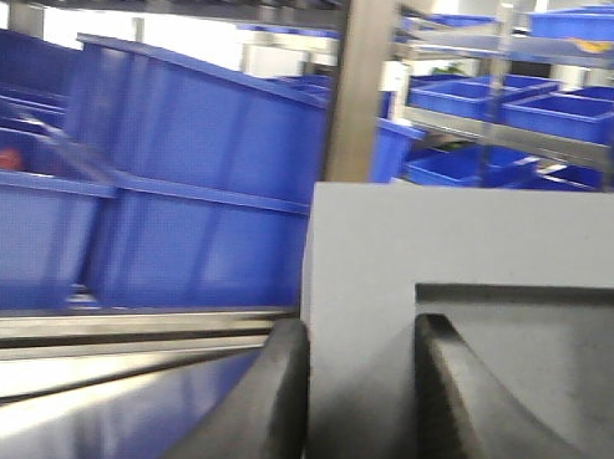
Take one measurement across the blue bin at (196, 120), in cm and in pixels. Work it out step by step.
Physical size ≈ 15.5 cm
Opposite edges: (185, 183), (207, 64)
Size in the image = sqrt((207 - 185)^2 + (183 - 64)^2) = 121 px
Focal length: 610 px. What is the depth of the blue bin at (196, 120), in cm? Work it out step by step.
Depth = focal length * physical size / size in the image = 610 * 15.5 / 121 = 78.1 cm
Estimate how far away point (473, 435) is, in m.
0.08
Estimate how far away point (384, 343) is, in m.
0.11
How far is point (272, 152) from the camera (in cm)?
86.3
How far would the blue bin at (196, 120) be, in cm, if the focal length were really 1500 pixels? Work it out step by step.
Depth = focal length * physical size / size in the image = 1500 * 15.5 / 121 = 192.1 cm
